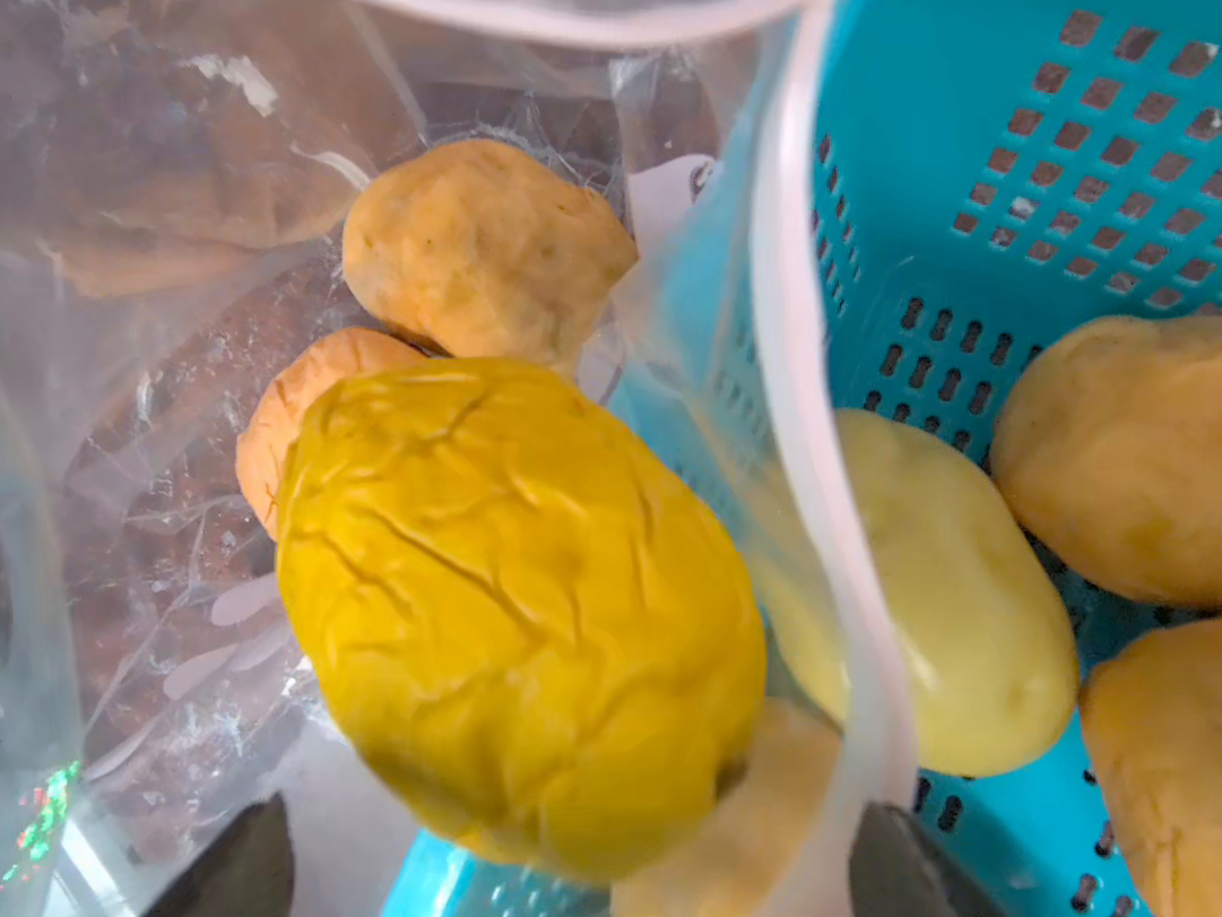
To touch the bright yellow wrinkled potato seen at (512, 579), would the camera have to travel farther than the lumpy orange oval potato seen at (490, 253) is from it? no
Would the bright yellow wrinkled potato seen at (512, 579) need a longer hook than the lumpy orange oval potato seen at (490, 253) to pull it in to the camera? no
